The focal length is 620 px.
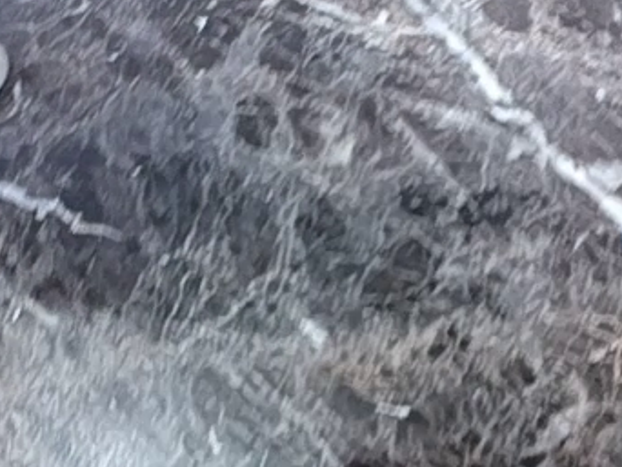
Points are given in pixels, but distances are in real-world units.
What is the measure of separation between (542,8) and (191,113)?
0.114 metres

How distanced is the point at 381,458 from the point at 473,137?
0.293ft

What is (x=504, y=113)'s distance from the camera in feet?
0.545

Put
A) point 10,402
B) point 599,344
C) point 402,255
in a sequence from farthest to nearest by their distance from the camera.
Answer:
point 10,402 > point 402,255 > point 599,344

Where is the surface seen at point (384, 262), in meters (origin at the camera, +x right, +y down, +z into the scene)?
(0.019, 0.008, 0.164)

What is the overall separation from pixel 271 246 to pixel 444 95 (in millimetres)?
65

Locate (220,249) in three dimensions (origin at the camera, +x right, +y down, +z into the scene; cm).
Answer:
(-2.6, 0.5, 17.8)

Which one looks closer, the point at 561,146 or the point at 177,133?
the point at 561,146

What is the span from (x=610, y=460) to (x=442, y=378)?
4.8 cm

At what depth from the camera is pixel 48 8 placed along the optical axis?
23.4 centimetres

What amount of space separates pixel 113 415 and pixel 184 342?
32 mm

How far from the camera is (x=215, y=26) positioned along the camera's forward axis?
203 millimetres

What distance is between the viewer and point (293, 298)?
16.8 cm

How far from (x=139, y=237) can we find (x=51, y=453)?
74 mm

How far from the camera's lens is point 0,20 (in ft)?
0.794

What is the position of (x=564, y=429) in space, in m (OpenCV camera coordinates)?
(0.062, 0.047, 0.139)

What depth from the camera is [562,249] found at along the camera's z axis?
0.496 ft

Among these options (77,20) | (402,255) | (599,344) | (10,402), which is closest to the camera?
(599,344)

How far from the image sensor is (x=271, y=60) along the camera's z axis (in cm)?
19.3

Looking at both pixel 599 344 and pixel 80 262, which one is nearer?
pixel 599 344

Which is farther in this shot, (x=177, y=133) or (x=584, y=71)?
(x=177, y=133)

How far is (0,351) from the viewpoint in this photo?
0.191 meters

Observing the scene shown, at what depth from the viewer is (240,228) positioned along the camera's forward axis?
7.02 inches
